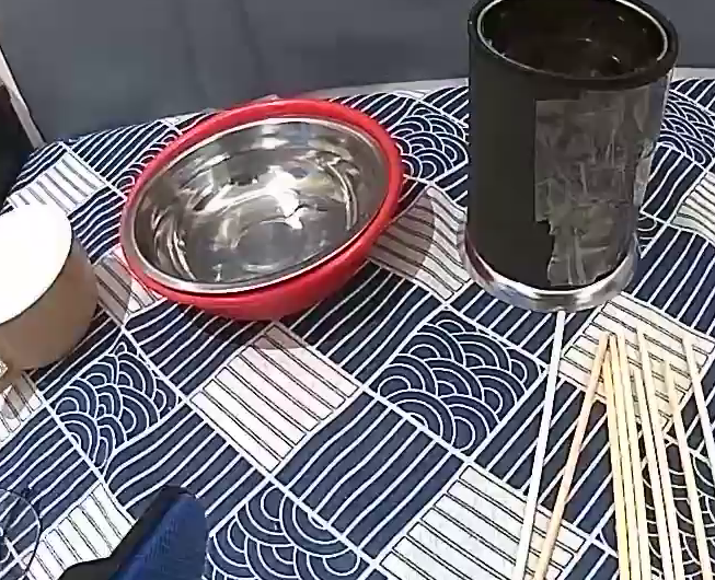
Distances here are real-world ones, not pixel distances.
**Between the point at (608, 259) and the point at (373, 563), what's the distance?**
Approximately 21.6 centimetres

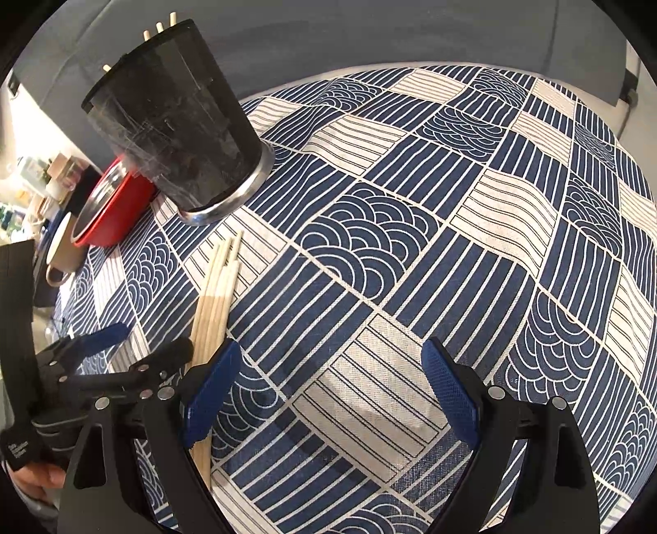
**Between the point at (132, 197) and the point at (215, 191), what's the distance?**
Approximately 14.1 centimetres

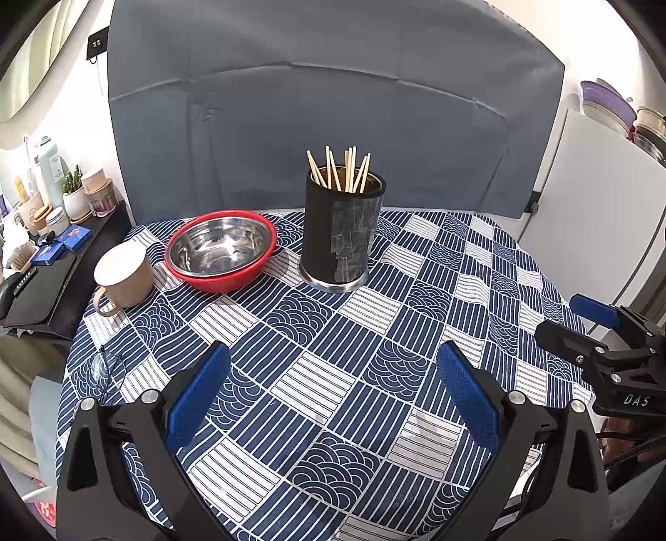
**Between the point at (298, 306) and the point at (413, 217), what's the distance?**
Approximately 39.0 centimetres

